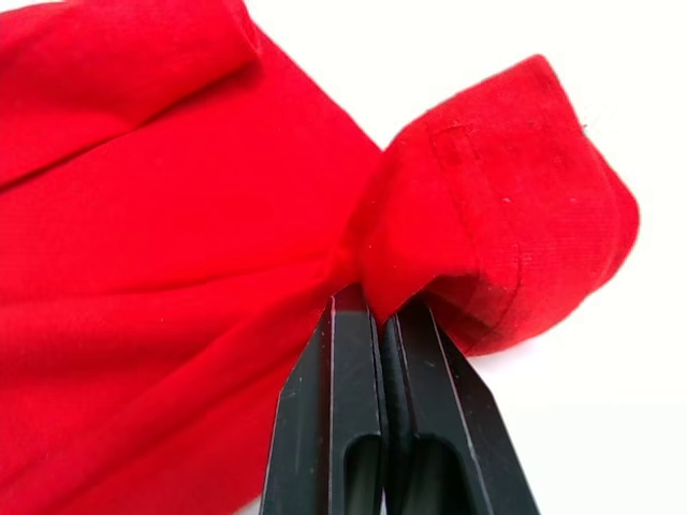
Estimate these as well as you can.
**Question:** So how far away from us is the spot at <259, 261> in this picture?
**Answer:** ~11.5 cm

**Question:** How far does the spot at <244, 262> lie from the point of view of this shot?
**Answer:** ~11.5 cm

**Question:** At what distance from the camera does the spot at <176, 265> appear?
**Answer:** ~11.7 cm

**Question:** Between the spot at <244, 262> and the spot at <176, 265>, what's the distance?
**Answer:** ~1.9 cm

**Question:** how far away is the spot at <388, 247> from the camera in this shot
**Answer:** ~7.6 cm

**Question:** Quick one: depth of the spot at <566, 218>?
**Answer:** ~7.4 cm

**Question:** The spot at <492, 323> — depth?
**Answer:** ~8.3 cm

